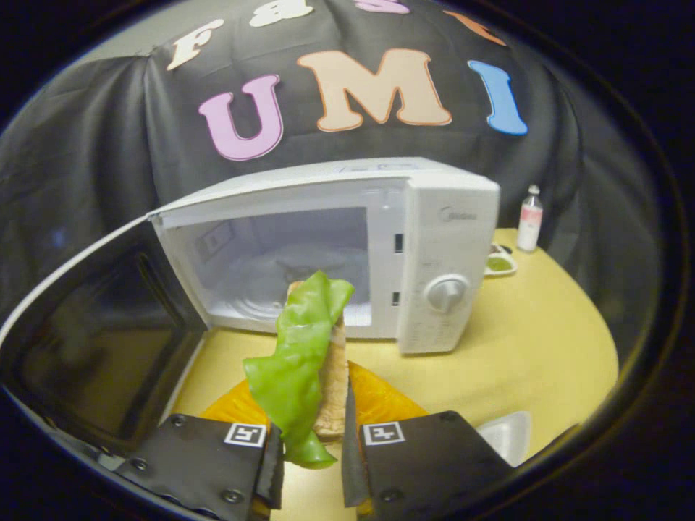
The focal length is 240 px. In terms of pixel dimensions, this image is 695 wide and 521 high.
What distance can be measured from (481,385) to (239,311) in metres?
0.398

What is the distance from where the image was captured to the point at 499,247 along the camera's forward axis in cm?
55.5

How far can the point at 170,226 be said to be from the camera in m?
0.242

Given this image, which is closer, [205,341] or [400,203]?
[400,203]

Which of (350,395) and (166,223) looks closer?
(350,395)

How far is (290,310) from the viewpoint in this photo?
111 mm

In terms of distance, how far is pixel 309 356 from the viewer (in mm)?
92

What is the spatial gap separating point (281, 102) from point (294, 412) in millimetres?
702

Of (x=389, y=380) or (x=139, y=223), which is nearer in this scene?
(x=139, y=223)

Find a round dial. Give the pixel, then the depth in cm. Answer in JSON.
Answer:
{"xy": [446, 293], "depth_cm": 22.2}

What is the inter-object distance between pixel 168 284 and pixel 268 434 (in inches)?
12.12

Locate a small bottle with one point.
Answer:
(529, 216)

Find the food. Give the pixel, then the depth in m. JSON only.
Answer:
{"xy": [310, 362], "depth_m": 0.090}

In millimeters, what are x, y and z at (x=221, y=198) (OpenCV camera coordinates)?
(-134, -78, 218)

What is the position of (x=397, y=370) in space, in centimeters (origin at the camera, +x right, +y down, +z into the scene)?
(7.6, 17.3, 29.0)

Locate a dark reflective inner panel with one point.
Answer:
(93,340)

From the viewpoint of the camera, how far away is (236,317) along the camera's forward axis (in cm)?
33.8

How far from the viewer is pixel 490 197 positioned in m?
0.171

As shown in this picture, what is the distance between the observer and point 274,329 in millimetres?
340

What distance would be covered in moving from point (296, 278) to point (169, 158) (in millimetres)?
649

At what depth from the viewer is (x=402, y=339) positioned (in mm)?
285
